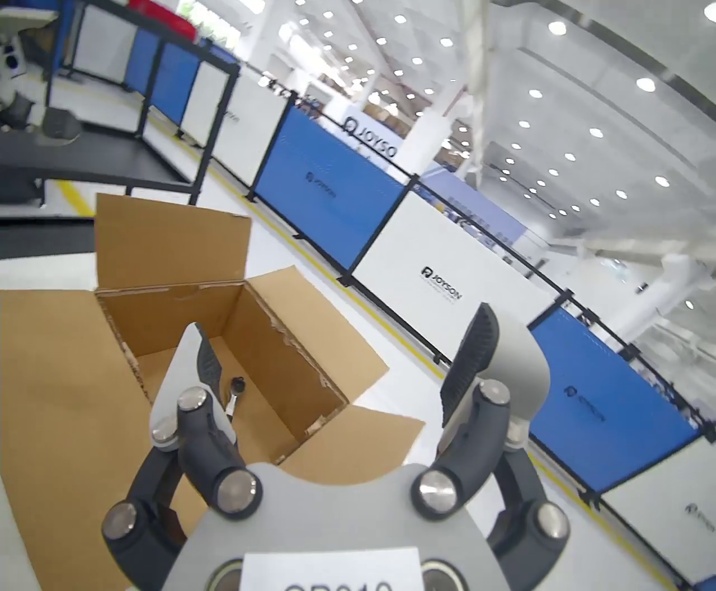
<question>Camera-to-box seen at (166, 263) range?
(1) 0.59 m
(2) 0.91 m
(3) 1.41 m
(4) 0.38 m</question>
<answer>(4)</answer>
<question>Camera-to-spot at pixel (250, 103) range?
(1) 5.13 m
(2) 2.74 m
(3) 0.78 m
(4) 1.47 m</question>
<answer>(2)</answer>
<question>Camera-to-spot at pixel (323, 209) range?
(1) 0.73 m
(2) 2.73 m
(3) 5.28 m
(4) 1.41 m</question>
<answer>(2)</answer>
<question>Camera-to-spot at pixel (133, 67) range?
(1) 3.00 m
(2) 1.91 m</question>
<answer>(1)</answer>
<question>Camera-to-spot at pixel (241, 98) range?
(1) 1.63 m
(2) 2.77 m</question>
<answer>(2)</answer>
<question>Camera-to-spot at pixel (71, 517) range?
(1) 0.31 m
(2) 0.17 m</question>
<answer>(2)</answer>
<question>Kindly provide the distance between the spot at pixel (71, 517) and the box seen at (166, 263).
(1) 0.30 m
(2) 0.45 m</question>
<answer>(1)</answer>
